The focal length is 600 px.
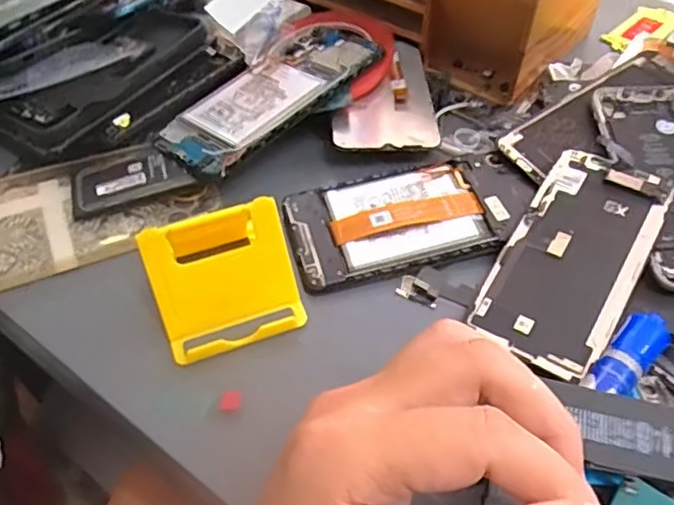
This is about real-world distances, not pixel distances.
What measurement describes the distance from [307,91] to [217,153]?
75 mm

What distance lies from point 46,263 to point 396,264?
20.0 centimetres

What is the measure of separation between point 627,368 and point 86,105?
345 millimetres

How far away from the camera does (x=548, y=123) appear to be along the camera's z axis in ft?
1.27

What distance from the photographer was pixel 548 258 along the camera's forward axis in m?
0.32

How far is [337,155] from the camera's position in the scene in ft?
1.31

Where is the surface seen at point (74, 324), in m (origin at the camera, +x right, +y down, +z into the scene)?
(-0.143, 0.039, 0.325)

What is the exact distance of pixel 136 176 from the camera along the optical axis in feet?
1.22

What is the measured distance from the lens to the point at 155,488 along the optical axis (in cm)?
47.5

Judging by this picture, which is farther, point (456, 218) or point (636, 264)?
point (456, 218)

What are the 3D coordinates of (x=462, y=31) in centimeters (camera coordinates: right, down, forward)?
(9.3, -16.4, 44.5)

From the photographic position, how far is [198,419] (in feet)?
0.94

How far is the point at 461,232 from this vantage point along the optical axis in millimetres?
345

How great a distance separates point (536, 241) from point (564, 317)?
4.7 centimetres

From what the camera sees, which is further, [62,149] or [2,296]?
[62,149]

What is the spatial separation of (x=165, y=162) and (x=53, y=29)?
0.16 meters

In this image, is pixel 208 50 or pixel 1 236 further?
pixel 208 50

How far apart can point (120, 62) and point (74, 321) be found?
18.9 centimetres

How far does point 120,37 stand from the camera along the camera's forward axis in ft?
1.45

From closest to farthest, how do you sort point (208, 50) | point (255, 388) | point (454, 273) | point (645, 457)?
point (645, 457) → point (255, 388) → point (454, 273) → point (208, 50)

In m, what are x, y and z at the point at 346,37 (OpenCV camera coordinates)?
(0.007, -0.156, 0.433)

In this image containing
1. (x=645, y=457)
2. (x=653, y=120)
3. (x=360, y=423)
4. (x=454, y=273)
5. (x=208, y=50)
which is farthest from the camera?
(x=208, y=50)

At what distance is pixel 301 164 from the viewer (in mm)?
395
